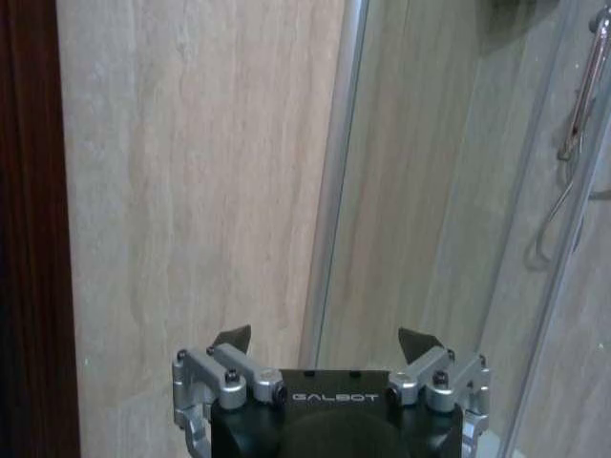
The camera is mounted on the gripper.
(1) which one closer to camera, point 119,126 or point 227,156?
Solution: Point 119,126 is in front.
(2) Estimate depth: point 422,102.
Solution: About 1058 mm from the camera.
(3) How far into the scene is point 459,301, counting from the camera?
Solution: Roughly 1382 mm from the viewpoint.
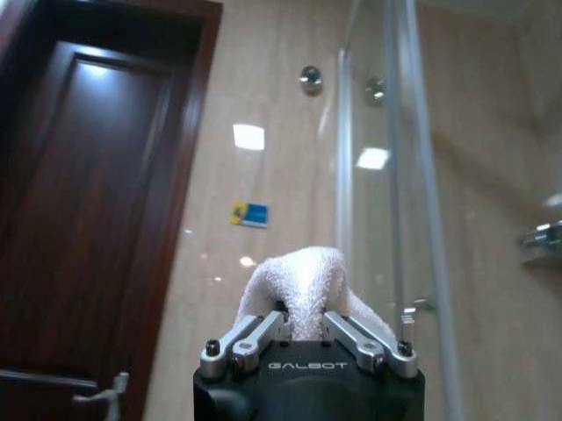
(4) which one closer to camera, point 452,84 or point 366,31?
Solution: Point 366,31 is in front.
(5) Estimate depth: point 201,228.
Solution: About 963 mm from the camera.
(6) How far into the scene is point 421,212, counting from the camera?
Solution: Roughly 518 mm from the viewpoint.
